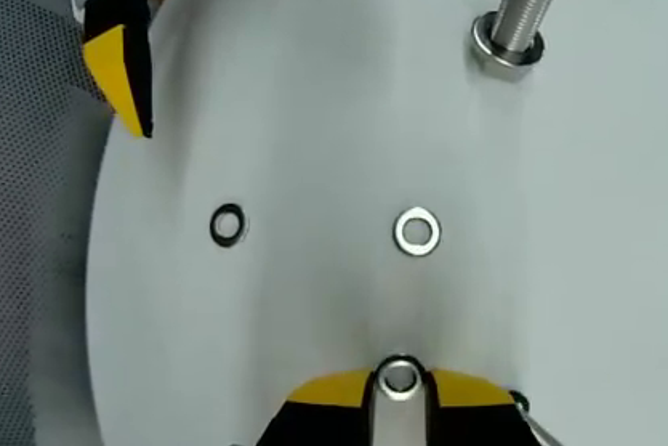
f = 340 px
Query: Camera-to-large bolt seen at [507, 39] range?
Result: 12.8 cm.
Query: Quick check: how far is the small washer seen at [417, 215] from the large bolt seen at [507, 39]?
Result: 8.9 cm.
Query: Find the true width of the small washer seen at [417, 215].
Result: 1.8 cm.
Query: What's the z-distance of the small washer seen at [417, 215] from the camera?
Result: 13.6 cm.
